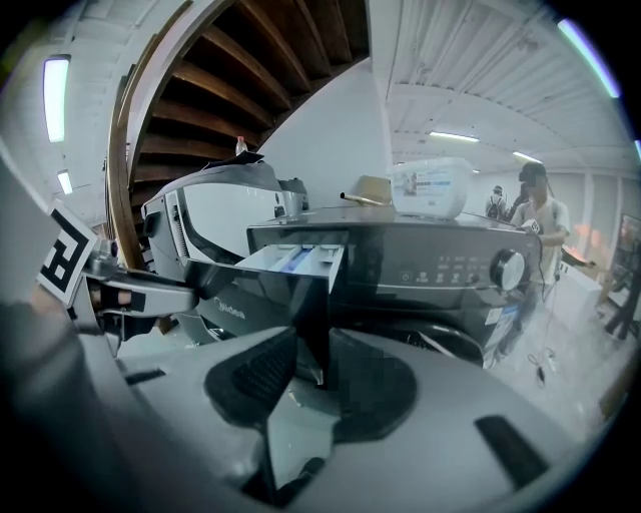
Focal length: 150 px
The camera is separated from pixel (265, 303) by 11 centimetres.
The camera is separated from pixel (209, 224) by 45 centimetres.
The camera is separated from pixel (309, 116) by 122 centimetres.
